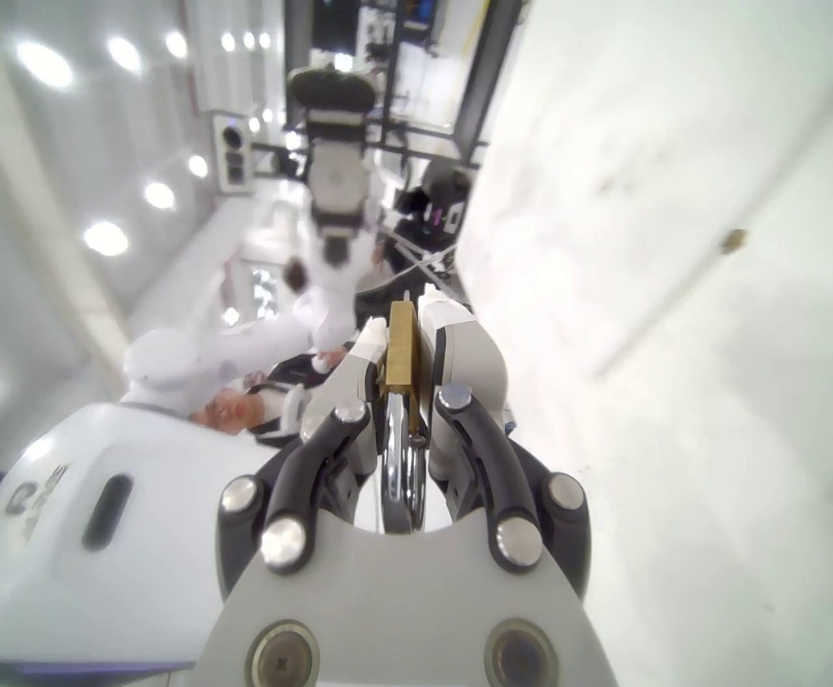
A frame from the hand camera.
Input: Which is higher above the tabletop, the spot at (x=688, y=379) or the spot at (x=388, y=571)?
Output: The spot at (x=388, y=571).
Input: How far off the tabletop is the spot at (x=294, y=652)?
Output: ~19.4 cm.
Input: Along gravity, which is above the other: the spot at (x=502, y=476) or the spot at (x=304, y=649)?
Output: The spot at (x=304, y=649).
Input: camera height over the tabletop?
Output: ~18.8 cm.
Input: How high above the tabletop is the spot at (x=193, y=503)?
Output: ~33.5 cm.
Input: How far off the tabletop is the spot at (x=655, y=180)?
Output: ~0.0 cm.
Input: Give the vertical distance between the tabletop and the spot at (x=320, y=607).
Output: ~19.0 cm.
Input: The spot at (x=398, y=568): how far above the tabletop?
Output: ~17.7 cm.
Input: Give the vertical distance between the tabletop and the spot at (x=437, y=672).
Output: ~17.3 cm.
